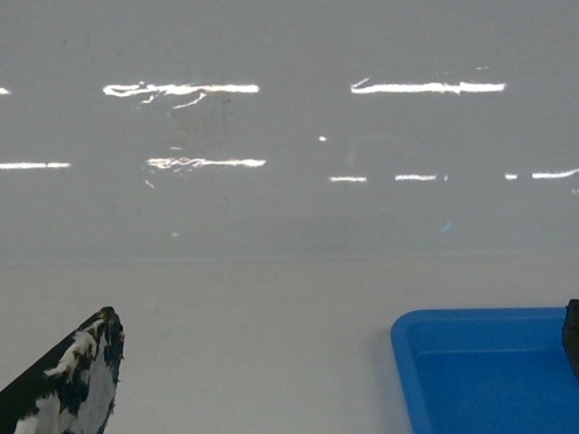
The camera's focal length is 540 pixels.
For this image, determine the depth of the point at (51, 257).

23.7 inches

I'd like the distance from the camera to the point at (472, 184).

23.8 inches

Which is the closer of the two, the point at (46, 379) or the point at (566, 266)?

The point at (46, 379)

